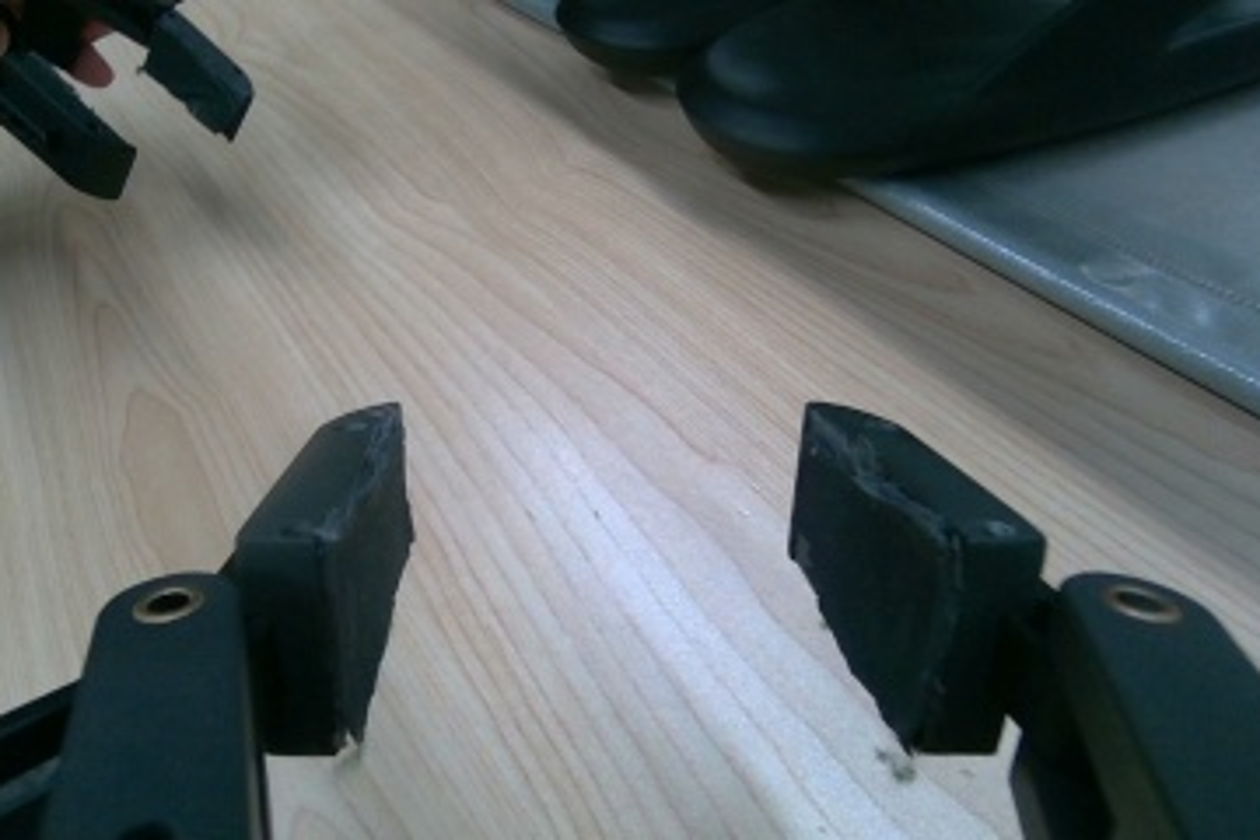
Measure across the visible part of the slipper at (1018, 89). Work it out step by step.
Real size ≈ 16.8 cm
Edges: (677, 89), (1230, 89)
Apparent size = 1230 − 677 = 553 px
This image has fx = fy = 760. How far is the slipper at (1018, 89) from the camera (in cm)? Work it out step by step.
Depth = focal length × real size ÷ apparent size = 760 × 16.8 ÷ 553 = 23.1 cm
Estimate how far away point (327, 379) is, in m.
0.25
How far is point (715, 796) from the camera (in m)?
0.15
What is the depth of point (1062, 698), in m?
0.06
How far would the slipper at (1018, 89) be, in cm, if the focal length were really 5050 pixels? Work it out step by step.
Depth = focal length × real size ÷ apparent size = 5050 × 16.8 ÷ 553 = 153.4 cm
